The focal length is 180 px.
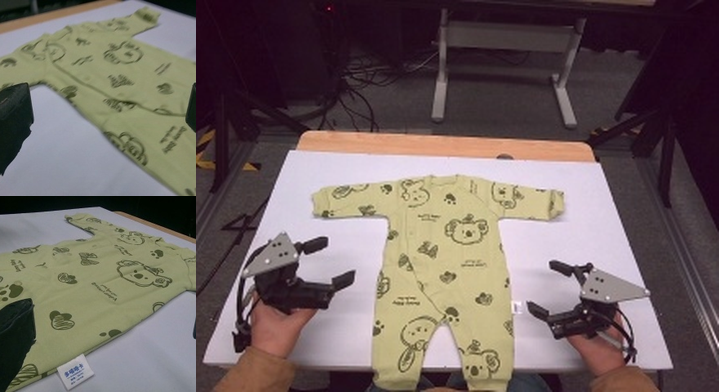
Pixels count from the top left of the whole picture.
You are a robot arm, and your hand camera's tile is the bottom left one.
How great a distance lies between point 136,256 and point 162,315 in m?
0.16

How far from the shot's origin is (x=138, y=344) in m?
0.18

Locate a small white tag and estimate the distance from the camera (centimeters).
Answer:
(75, 371), 15.0 centimeters

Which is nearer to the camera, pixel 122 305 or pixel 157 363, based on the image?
pixel 157 363

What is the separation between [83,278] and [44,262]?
0.255ft

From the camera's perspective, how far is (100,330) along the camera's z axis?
0.18 metres

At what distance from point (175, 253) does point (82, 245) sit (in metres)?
0.18

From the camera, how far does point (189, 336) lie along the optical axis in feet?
0.62

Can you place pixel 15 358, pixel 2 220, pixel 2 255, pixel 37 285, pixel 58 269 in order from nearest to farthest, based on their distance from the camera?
pixel 15 358 → pixel 37 285 → pixel 58 269 → pixel 2 255 → pixel 2 220

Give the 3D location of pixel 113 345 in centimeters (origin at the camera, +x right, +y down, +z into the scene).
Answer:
(1.6, 5.1, 17.3)

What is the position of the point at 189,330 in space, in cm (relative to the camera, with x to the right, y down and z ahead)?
(10.3, 4.1, 19.7)

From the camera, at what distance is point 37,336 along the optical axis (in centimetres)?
17.7

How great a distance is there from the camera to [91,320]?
0.644 ft

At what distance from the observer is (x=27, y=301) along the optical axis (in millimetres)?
85

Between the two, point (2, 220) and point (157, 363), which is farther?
point (2, 220)

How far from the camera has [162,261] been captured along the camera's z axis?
1.065 feet

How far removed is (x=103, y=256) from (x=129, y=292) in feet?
0.36

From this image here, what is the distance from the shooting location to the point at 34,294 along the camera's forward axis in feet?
0.73
